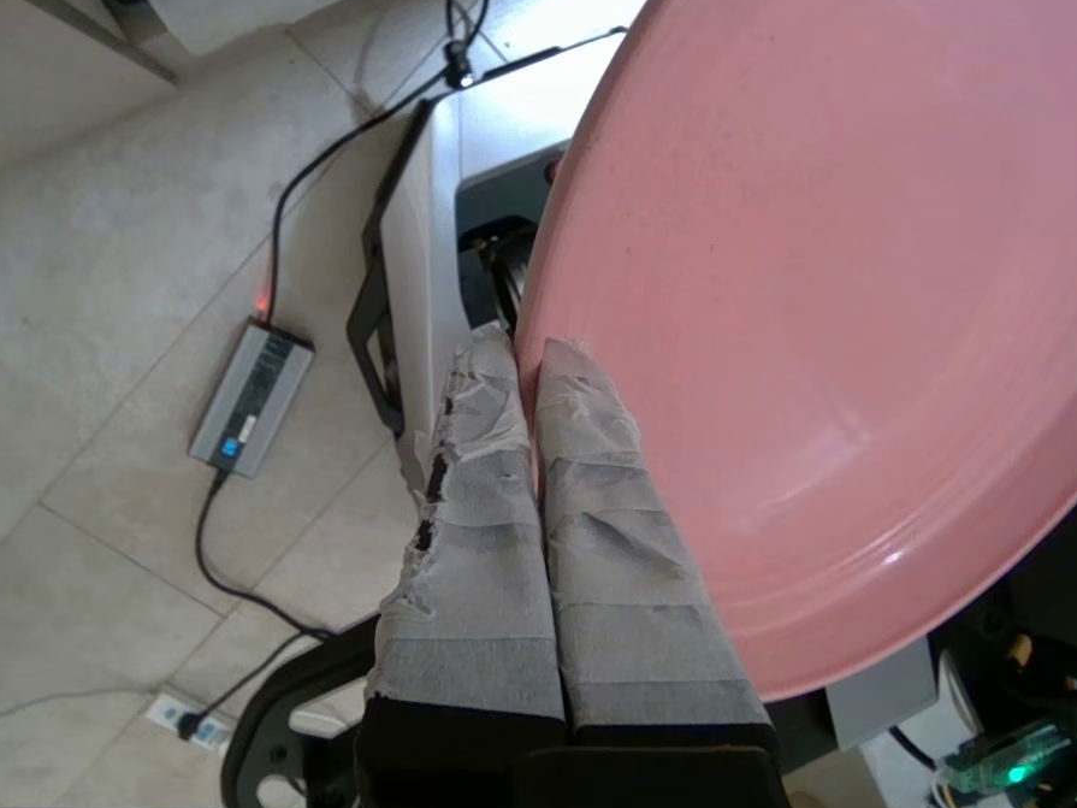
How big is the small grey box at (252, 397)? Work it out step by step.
Physical size ~ 21.5 cm
Edge pixels: (218, 468), (284, 332)
Size in the image = sqrt((284 - 218)**2 + (468 - 332)**2) = 151 px
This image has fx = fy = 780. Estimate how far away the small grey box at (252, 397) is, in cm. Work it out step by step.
Depth = focal length * physical size / size in the image = 780 * 21.5 / 151 = 111.1 cm
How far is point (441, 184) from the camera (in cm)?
86.0
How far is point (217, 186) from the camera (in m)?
1.028
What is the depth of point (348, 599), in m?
1.279
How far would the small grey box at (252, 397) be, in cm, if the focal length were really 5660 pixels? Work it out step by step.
Depth = focal length * physical size / size in the image = 5660 * 21.5 / 151 = 805.9 cm
